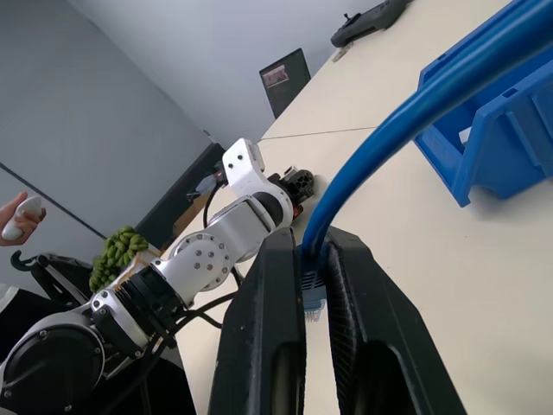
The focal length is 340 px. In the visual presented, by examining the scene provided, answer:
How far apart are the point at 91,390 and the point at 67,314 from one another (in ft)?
0.206

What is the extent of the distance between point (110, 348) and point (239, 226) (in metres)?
0.151

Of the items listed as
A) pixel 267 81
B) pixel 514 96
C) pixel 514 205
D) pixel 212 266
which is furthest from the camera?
pixel 267 81

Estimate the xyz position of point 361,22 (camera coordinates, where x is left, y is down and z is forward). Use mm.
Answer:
(-189, -391, 714)

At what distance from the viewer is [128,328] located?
0.282m

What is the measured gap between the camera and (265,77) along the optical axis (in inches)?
44.48

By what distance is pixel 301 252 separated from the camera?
0.282 feet

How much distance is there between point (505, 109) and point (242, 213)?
0.225 m

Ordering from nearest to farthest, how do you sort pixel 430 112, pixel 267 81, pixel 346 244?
1. pixel 430 112
2. pixel 346 244
3. pixel 267 81

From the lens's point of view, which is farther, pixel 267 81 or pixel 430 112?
pixel 267 81

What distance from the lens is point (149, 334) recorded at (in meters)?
0.293

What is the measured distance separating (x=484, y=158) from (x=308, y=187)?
0.772 ft

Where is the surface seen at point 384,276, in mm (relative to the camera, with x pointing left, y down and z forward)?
(-23, 14, 71)

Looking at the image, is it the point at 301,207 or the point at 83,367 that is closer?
the point at 83,367

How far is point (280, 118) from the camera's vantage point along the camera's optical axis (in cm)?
77.0

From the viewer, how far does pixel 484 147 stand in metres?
0.203

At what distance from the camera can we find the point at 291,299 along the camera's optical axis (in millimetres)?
64

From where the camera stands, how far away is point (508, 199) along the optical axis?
0.791ft

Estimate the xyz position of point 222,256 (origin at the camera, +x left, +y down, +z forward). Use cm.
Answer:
(4.6, 4.5, 31.8)

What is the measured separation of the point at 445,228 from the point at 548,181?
0.072m

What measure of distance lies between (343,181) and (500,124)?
182 millimetres

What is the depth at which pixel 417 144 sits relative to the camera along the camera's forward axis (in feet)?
0.943
